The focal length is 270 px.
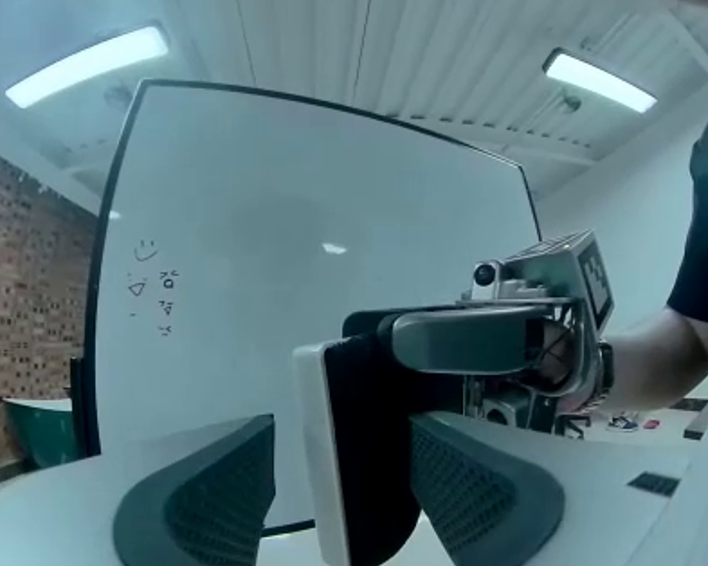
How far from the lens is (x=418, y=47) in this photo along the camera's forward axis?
59.12 inches

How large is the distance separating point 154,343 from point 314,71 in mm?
2104

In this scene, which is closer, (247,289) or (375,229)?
(247,289)

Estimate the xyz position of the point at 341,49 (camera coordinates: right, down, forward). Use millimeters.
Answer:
(-73, -1585, 1500)

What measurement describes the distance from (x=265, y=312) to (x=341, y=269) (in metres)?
0.162

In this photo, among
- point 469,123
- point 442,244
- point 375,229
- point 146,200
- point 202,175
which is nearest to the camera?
point 146,200

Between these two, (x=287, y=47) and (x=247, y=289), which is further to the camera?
(x=287, y=47)

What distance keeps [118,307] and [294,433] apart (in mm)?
358

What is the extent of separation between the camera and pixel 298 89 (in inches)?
71.75

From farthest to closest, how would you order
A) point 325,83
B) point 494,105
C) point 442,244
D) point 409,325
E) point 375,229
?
point 494,105 > point 325,83 > point 442,244 > point 375,229 > point 409,325

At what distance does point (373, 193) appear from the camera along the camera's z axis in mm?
579

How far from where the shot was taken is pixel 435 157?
0.687m

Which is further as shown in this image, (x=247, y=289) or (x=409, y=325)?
(x=247, y=289)

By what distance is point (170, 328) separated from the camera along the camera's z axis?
37.7 cm

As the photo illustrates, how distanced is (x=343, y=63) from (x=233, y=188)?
1822mm

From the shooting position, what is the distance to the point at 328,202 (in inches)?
20.84

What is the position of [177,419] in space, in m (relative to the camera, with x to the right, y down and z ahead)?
(-0.275, 0.216, 0.354)

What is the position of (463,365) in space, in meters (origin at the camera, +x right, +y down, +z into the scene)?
(0.049, 0.036, 0.114)

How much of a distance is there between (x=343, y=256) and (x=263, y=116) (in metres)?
0.351

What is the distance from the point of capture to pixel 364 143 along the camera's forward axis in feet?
1.963

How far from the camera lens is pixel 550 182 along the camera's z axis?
3.136m

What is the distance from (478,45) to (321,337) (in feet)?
7.284

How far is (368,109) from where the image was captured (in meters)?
2.109
